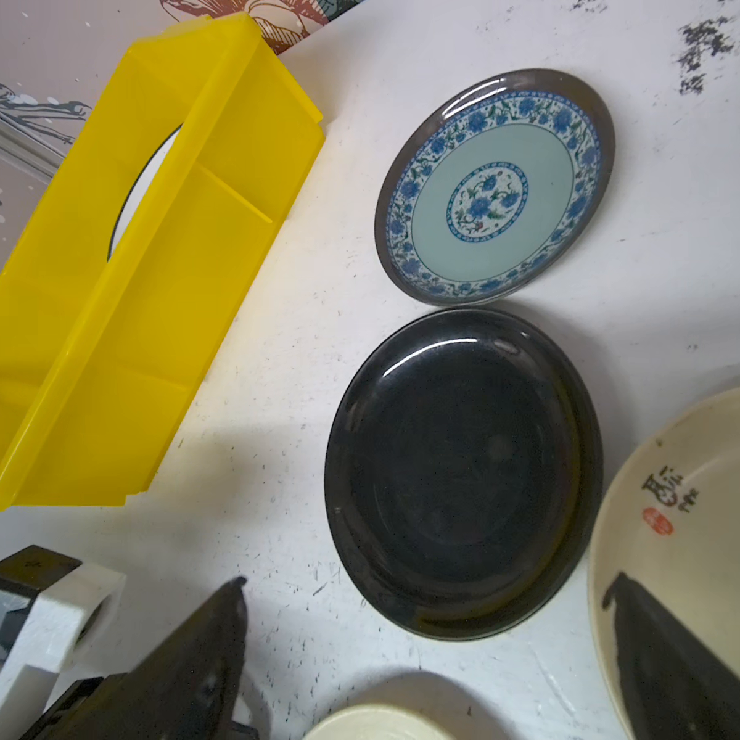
Q: For alignment with the black plate at pixel (463, 451), is a rightward move of the end effector required? Return a boolean.
A: True
Q: In order to align with the yellow plastic bin at pixel (81, 363), should the arm translate left or right?
A: Left.
